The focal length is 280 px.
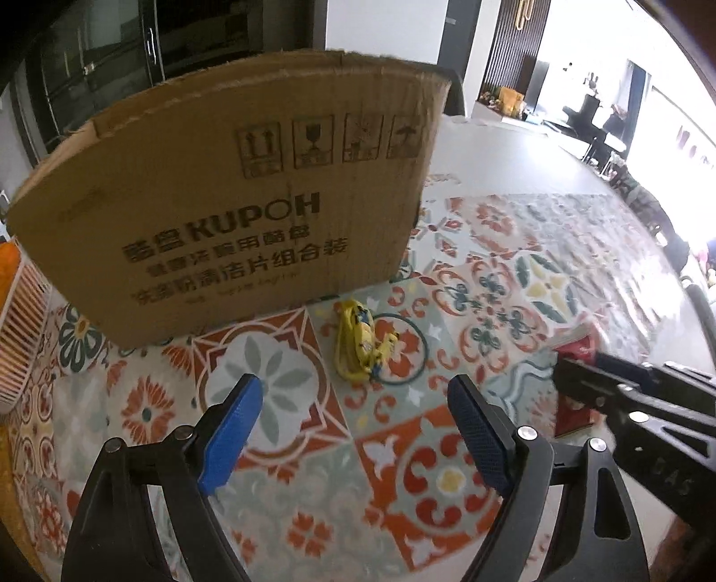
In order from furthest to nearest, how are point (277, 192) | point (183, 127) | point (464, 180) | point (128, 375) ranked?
point (464, 180)
point (128, 375)
point (277, 192)
point (183, 127)

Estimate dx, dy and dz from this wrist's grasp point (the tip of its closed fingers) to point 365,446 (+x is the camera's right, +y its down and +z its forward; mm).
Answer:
(7, 50, 19)

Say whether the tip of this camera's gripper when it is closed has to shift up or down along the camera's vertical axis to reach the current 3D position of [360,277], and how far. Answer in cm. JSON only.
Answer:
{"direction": "up", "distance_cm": 5.4}

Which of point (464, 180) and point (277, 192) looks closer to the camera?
point (277, 192)

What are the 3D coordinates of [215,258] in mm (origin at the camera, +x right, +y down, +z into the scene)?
(-72, -23, 128)

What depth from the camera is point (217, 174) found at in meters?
0.091

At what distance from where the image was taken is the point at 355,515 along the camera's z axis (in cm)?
12.6

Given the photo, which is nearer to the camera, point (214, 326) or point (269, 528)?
point (269, 528)

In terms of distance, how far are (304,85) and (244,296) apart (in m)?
0.126

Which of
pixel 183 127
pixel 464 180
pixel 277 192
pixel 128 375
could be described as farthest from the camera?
pixel 464 180

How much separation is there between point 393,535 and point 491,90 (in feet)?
9.784

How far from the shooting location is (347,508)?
12.8 centimetres

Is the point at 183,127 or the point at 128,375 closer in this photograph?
the point at 183,127

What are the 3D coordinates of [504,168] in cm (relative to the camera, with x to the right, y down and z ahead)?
(24.3, -22.0, 35.9)

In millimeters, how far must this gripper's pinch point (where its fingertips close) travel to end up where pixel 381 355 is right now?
37

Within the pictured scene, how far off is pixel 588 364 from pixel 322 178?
0.157 metres

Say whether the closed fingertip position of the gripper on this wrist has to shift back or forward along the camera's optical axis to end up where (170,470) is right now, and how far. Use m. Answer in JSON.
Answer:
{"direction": "back", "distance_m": 0.078}

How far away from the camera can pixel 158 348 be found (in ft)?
0.554

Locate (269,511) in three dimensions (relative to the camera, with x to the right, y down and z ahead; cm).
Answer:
(-5.0, 12.1, 12.3)

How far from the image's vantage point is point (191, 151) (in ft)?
0.256

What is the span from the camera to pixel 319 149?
10.0 centimetres

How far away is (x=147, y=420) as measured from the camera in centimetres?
14.0

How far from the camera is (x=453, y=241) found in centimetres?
24.8

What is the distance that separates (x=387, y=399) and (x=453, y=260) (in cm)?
13.8

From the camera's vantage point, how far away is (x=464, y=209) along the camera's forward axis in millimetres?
278

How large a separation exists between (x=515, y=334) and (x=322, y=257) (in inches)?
6.43

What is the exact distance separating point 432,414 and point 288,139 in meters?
0.170
